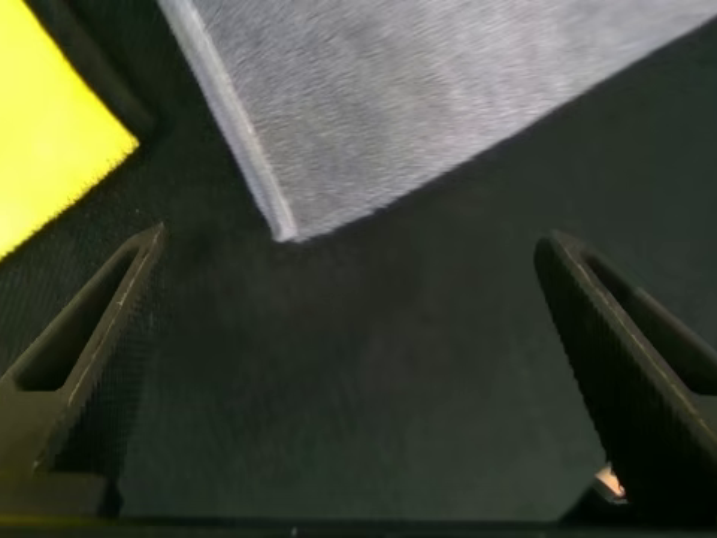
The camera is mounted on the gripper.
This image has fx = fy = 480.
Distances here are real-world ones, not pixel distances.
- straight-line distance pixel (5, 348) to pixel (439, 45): 168 mm
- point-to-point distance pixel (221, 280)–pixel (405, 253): 69 mm
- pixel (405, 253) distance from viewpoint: 184 mm
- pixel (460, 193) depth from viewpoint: 189 mm
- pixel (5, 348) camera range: 131 mm
